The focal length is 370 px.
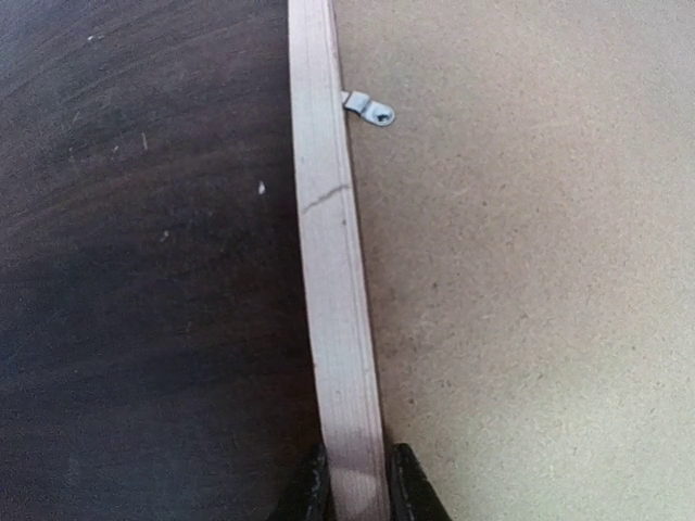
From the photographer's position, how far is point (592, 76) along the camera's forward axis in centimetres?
10.8

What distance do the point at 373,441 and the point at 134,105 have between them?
15.8 cm

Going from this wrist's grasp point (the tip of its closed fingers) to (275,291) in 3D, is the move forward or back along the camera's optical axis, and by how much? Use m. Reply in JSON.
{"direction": "forward", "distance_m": 0.020}

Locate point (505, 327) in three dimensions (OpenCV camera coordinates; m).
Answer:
(0.043, 0.016, 0.098)

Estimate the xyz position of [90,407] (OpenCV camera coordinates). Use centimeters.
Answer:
(-10.3, 5.3, 10.9)

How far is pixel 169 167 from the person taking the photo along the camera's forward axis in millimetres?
121

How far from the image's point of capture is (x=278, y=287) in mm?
114

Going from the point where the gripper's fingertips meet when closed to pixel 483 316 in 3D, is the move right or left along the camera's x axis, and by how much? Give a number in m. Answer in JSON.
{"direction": "right", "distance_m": 0.035}

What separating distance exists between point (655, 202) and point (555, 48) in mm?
70

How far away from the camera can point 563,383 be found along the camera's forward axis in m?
0.10

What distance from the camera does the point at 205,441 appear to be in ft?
0.35

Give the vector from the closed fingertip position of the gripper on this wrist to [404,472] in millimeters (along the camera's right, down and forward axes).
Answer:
(10, -6, -17)

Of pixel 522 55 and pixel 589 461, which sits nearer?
pixel 589 461

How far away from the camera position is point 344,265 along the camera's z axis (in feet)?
0.33

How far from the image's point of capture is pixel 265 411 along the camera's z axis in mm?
108

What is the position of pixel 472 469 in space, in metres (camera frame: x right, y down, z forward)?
(0.034, 0.058, 0.093)

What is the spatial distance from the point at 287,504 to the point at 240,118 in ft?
0.40

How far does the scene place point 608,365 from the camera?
9.4 cm

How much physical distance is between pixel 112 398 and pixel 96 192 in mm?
82

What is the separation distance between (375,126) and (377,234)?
0.117 ft

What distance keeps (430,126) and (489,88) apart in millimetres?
28

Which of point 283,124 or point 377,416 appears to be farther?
point 283,124

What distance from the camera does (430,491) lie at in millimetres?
68

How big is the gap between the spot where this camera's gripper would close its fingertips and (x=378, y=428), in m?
0.01
